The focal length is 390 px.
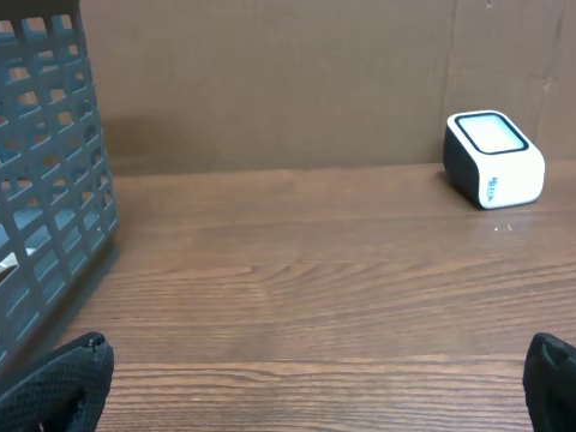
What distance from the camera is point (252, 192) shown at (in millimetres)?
563

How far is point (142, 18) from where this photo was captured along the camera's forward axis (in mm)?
553

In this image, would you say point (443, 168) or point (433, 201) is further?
point (443, 168)

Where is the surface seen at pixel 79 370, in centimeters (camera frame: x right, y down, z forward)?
(-4.5, 3.3, 8.6)

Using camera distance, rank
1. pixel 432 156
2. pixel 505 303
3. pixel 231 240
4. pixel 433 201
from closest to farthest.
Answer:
pixel 505 303 < pixel 231 240 < pixel 433 201 < pixel 432 156

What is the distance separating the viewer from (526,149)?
456mm

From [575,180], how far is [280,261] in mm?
428

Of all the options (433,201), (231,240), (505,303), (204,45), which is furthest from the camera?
(204,45)

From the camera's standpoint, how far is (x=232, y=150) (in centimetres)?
63.6

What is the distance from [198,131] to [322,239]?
0.991 ft

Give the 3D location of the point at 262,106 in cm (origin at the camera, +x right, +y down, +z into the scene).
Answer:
(-3.8, -16.7, 59.6)

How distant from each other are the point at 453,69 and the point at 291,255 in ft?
1.181

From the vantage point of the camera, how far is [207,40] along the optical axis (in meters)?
0.556

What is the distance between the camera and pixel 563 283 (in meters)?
0.341

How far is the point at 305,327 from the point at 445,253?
17.3 cm

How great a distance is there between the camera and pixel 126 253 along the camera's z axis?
1.483 ft

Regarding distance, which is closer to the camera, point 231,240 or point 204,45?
point 231,240

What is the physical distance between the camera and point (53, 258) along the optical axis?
1.086 ft

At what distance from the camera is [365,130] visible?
597 millimetres

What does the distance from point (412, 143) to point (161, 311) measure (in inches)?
17.26

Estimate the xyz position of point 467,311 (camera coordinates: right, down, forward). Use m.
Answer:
(0.155, 0.082, 0.326)

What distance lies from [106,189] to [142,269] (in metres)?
0.091

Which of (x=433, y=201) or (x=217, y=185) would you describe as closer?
(x=433, y=201)
